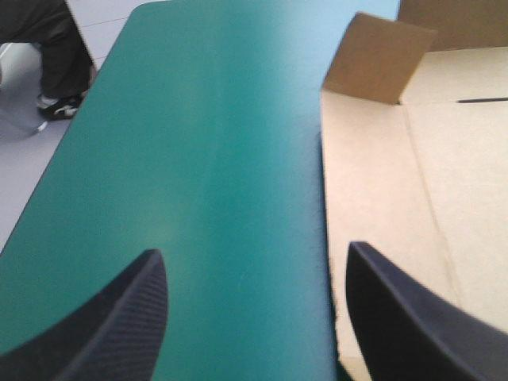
### how far left or right do the fingers have to go to be in line with the brown cardboard box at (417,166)
Reply in plain English.
The side offset from the fingertips to the brown cardboard box works out to 0.162 meters right.

### What forward advance puts the fingertips level with the brown cardboard box? Reply in plain English.
Counting only the direction the gripper points, the brown cardboard box is ahead of the jaw tips by 0.258 meters.

